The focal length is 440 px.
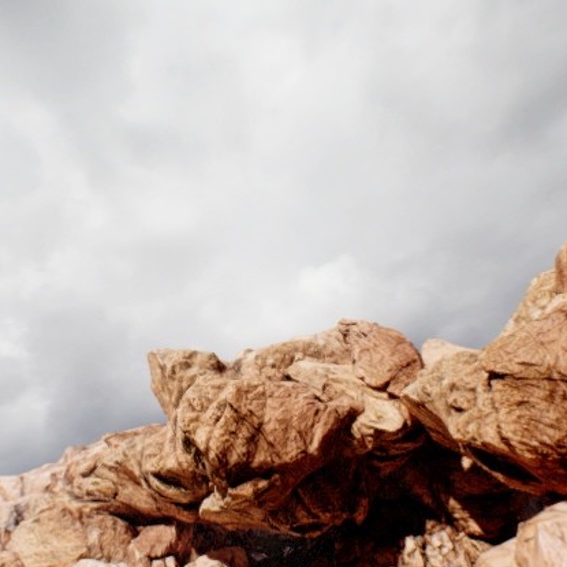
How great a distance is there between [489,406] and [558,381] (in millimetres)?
6316

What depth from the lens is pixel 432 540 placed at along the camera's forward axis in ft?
229

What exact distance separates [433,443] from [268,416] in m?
35.0

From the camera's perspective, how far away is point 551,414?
39.6 metres

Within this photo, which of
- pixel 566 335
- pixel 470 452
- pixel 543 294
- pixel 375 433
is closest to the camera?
pixel 566 335

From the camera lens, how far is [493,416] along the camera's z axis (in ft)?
142

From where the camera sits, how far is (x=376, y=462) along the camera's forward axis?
226ft

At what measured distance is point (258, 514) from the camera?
69.0 m

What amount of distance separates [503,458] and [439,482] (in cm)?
3446

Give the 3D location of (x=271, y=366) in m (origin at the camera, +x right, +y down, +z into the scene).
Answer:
(-2.50, 14.10, 74.15)

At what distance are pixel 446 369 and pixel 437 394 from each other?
12.2 feet

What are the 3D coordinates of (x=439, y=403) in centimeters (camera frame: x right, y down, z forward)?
(1822, 1439, 5465)

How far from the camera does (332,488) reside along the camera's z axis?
6502 cm

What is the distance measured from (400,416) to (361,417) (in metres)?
5.94

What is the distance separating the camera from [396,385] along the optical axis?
6930 centimetres

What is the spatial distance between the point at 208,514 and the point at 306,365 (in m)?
32.8

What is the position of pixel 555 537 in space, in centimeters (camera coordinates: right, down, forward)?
(2072, 1967, 3627)

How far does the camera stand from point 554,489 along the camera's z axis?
138 feet

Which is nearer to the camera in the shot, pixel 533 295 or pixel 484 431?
pixel 484 431

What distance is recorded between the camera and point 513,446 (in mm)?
40734

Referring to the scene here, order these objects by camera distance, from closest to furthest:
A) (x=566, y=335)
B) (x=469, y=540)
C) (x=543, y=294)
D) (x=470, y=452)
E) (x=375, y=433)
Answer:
(x=566, y=335) → (x=470, y=452) → (x=543, y=294) → (x=375, y=433) → (x=469, y=540)

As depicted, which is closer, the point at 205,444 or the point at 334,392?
the point at 205,444

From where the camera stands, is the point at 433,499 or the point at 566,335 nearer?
the point at 566,335
